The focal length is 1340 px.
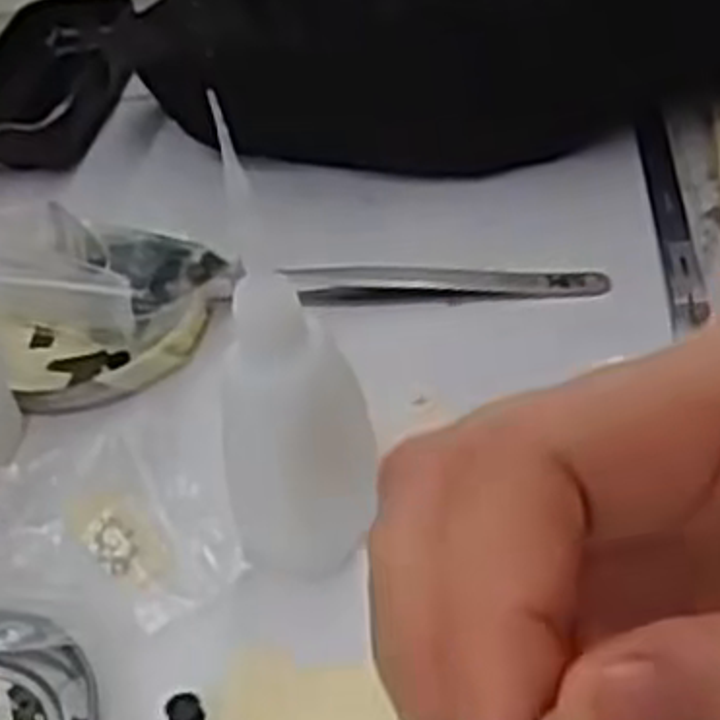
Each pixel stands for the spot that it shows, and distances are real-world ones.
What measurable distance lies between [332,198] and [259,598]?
20.0 cm

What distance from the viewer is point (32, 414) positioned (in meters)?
0.415

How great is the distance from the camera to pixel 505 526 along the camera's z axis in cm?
15.5

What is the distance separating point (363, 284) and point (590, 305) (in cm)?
7.3

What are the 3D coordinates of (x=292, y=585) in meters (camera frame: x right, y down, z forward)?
(-0.017, 0.057, 0.341)

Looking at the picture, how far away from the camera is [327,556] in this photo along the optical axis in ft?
1.128

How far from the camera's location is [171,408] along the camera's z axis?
0.388 m

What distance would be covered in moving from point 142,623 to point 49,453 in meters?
0.076

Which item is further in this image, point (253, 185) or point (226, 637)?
point (253, 185)

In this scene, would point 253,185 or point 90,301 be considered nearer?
point 90,301

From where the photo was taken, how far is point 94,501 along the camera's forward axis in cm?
37.8

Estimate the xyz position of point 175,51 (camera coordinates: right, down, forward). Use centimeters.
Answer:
(-6.5, -11.0, 48.4)

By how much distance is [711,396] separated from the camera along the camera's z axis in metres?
0.170

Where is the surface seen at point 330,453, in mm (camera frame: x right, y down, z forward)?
(-7, 23, 334)

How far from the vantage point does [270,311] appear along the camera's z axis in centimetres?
43.7

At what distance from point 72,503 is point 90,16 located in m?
0.289

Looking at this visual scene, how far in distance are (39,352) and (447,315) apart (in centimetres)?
12.9

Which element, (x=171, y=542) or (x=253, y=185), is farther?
(x=253, y=185)

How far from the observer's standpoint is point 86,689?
1.077 feet

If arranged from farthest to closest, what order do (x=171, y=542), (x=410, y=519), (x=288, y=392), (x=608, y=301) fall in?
(x=608, y=301), (x=171, y=542), (x=288, y=392), (x=410, y=519)

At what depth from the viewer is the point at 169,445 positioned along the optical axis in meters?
0.377

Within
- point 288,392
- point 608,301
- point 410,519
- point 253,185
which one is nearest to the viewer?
point 410,519

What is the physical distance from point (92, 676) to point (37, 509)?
0.210ft
